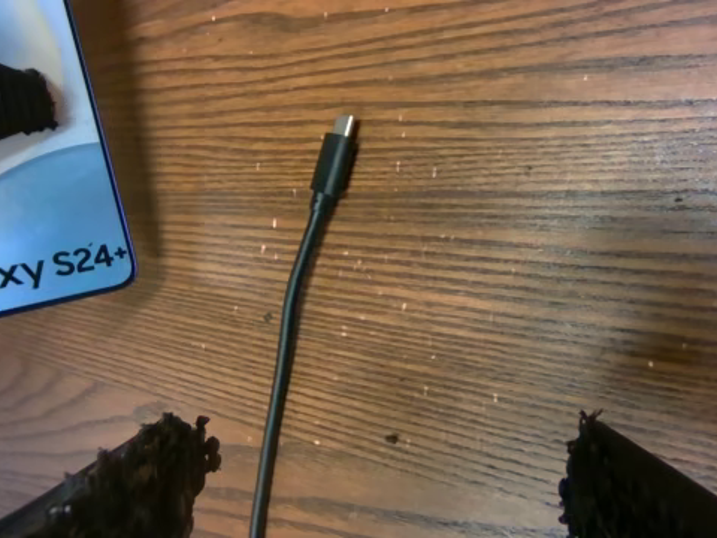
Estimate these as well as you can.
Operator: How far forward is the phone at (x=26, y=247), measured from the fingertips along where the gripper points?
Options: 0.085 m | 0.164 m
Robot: 0.085 m
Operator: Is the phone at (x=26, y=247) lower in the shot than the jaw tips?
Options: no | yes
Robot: no
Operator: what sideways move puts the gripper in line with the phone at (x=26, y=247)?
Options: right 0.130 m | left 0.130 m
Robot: left 0.130 m
